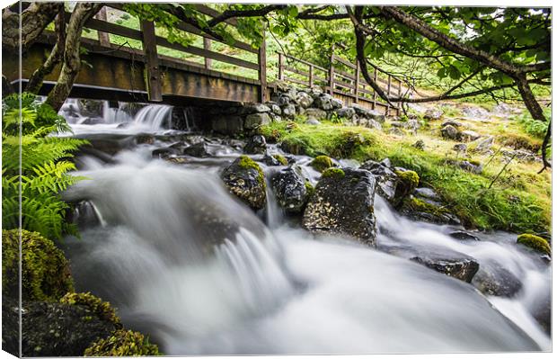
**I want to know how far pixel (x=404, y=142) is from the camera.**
8.8ft

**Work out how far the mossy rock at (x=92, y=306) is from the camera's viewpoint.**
5.5ft

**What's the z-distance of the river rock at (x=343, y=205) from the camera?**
9.1ft

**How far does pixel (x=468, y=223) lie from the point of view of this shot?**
9.0ft

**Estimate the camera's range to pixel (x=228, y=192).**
9.4ft

